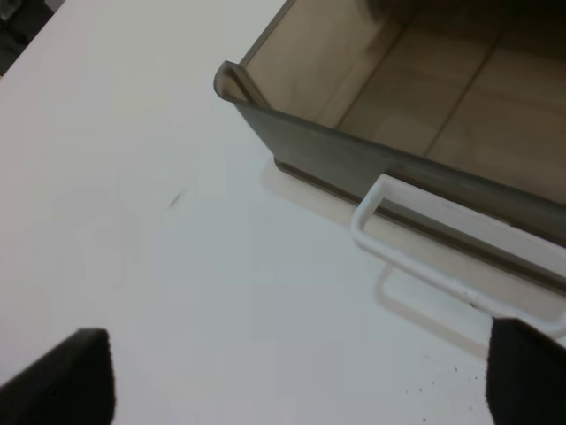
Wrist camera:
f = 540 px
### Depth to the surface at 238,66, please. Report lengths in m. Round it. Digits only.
0.29

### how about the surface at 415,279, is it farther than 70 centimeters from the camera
no

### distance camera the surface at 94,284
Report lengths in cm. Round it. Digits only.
38

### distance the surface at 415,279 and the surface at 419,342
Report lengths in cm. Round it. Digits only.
3

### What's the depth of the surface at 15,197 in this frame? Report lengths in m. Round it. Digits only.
0.45

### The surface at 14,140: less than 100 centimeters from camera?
yes

